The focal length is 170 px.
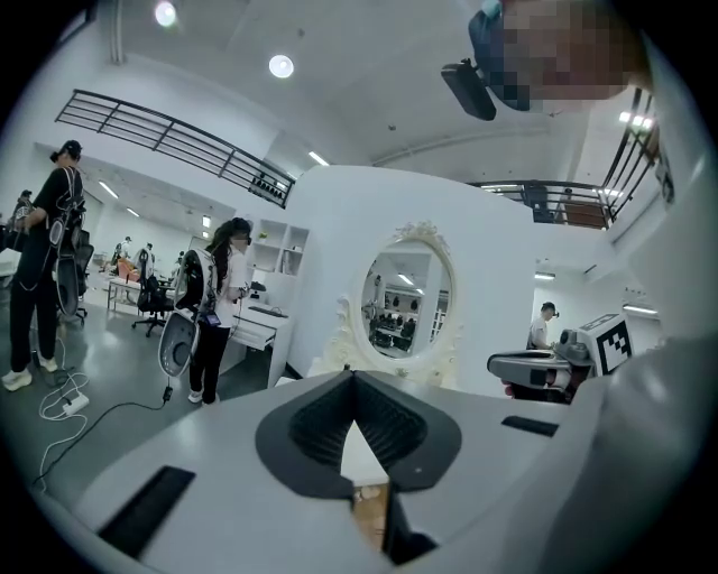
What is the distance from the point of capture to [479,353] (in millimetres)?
849

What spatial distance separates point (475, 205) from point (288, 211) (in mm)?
3080

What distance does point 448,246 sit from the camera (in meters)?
0.755

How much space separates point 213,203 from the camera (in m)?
2.568

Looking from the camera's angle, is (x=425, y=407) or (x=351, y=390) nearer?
(x=425, y=407)

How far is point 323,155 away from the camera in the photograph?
4.273 m

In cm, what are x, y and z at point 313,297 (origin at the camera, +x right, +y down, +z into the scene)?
(-50.0, 13.1, 191.8)

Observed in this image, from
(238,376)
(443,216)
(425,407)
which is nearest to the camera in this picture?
(425,407)

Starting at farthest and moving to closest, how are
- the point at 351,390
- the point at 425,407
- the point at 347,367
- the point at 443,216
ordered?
the point at 443,216 > the point at 347,367 > the point at 351,390 > the point at 425,407

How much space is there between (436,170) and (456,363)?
6041 mm

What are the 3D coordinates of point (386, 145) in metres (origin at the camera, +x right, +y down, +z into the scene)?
(0.920, -4.393, 4.321)

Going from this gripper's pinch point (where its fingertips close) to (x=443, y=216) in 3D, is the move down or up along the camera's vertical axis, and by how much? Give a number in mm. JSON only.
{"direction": "up", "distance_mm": 605}

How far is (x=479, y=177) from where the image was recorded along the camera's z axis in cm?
412.0

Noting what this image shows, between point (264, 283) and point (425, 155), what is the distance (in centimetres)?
578.1

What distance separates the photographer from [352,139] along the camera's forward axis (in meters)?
4.213

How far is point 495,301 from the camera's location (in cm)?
87.3

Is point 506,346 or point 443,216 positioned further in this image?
point 443,216

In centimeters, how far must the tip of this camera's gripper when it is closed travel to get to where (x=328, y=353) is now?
61.8

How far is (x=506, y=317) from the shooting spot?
812 mm

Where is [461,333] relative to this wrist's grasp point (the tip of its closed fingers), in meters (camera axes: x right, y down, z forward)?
(0.516, 0.183, 0.643)

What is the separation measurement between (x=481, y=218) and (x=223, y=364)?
9.407ft

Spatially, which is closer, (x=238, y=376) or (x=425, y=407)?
(x=425, y=407)

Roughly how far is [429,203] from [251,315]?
2.119 meters

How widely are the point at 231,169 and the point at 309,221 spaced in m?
2.446

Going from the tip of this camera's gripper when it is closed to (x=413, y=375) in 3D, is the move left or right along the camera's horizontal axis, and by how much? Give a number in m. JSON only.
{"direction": "right", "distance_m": 0.246}

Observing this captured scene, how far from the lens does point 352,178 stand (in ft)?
6.933

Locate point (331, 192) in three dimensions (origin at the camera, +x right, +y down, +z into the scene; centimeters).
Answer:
(-37.8, -140.8, 232.5)
